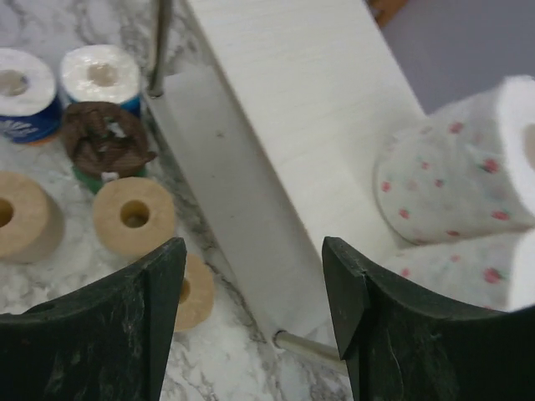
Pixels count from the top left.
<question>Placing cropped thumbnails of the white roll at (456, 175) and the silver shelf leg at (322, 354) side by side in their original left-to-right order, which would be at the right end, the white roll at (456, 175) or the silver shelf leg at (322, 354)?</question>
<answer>The white roll.</answer>
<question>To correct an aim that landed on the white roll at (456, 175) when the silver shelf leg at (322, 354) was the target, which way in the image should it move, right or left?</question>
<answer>Left.</answer>
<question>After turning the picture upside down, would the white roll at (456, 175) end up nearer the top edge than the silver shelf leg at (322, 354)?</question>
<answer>No.</answer>
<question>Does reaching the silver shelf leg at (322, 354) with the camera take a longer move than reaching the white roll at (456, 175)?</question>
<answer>Yes.</answer>
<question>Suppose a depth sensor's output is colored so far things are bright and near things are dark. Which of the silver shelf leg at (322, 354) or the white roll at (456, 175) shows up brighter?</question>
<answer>The silver shelf leg.</answer>
